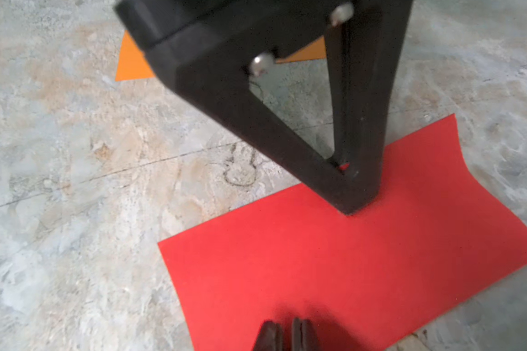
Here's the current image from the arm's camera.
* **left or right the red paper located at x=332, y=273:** Right
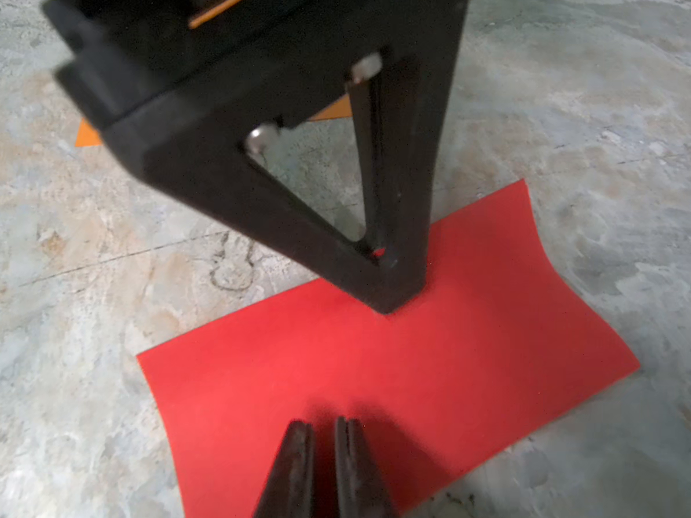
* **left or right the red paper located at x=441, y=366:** Right
